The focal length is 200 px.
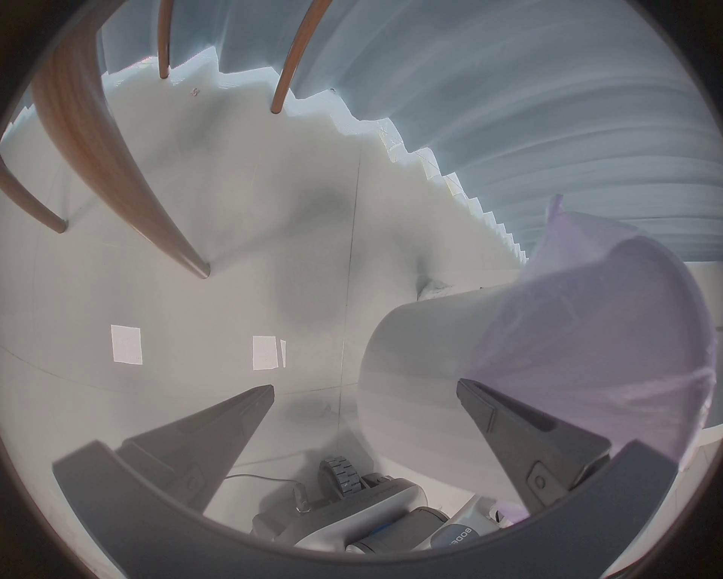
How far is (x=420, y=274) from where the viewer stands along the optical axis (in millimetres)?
648

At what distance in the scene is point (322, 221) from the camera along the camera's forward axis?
17.29 inches

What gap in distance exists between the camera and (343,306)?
480 mm

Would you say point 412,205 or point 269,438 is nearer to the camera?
point 269,438

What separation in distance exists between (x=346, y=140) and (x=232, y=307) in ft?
1.702

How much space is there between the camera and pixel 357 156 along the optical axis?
1.614ft

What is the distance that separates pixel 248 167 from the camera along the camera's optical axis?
338 millimetres

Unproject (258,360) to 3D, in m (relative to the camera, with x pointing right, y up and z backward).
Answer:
(-0.216, -0.147, -0.366)

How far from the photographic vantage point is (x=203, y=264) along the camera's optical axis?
0.272 m

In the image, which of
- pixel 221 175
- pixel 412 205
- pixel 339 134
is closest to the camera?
pixel 221 175

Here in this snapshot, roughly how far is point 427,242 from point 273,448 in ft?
2.548

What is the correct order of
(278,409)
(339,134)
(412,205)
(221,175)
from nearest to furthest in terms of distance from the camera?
(221,175), (278,409), (339,134), (412,205)

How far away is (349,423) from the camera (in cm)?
48.5

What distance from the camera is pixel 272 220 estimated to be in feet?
1.238

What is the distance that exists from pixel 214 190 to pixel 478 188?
958 mm

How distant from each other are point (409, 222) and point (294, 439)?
71.3 cm

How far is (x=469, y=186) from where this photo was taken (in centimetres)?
75.1

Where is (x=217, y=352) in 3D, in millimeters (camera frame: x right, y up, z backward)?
(-285, -121, -321)

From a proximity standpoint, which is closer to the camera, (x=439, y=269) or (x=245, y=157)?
(x=245, y=157)

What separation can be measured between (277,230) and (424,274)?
48.8 cm

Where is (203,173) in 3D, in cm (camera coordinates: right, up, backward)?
(-32.0, 23.7, -28.8)

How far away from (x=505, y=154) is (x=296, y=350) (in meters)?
0.930

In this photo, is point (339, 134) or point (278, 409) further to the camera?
point (339, 134)
